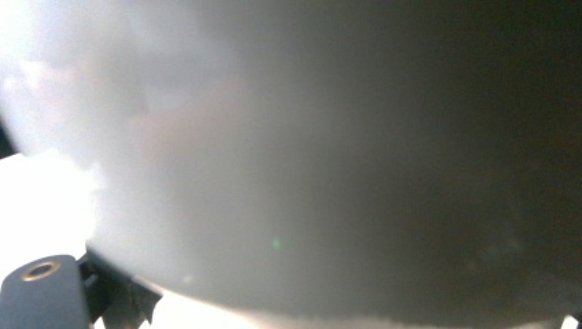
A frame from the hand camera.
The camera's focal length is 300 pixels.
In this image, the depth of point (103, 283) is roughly seven centimetres.
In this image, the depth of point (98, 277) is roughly seven centimetres.
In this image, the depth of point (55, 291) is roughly six centimetres.
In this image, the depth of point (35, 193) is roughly thirty-five centimetres.
